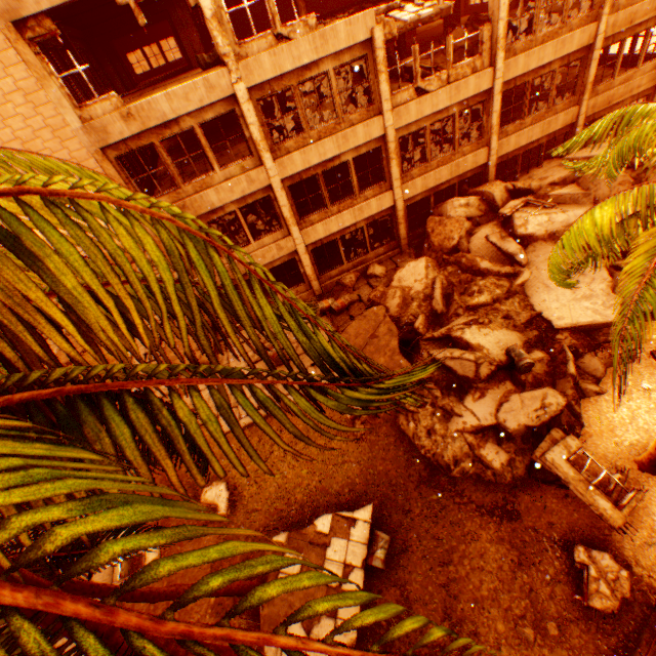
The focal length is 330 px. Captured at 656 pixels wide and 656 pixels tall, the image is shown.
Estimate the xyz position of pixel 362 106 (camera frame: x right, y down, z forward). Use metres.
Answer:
(1.39, -9.00, 13.30)

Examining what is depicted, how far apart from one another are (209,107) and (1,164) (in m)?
9.54

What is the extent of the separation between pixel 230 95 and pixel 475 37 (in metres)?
12.5

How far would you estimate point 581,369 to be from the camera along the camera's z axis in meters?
10.9

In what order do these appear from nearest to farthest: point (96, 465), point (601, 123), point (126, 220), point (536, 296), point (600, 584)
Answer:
point (96, 465) → point (126, 220) → point (601, 123) → point (600, 584) → point (536, 296)

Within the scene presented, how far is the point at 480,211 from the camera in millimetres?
15125

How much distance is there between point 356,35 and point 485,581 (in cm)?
1642

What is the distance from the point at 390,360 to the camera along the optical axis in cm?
1178

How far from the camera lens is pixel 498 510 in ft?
29.8

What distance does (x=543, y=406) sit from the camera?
9281mm

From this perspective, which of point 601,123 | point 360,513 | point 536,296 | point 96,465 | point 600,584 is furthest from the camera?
point 536,296

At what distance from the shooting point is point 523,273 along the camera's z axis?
12172mm

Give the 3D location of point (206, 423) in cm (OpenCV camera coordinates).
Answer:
(-75, 59, 203)

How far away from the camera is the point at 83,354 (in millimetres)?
18312

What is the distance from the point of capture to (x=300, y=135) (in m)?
12.2

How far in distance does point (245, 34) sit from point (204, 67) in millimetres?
11831

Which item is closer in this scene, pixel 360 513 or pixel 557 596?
pixel 557 596

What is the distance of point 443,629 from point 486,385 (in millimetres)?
10646

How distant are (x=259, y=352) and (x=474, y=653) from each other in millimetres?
9297

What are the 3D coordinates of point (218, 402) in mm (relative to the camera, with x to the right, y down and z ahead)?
(-681, 464, 2047)

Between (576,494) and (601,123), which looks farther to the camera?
(576,494)

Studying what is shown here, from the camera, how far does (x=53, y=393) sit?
5.52 ft

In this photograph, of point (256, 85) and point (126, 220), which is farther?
point (256, 85)
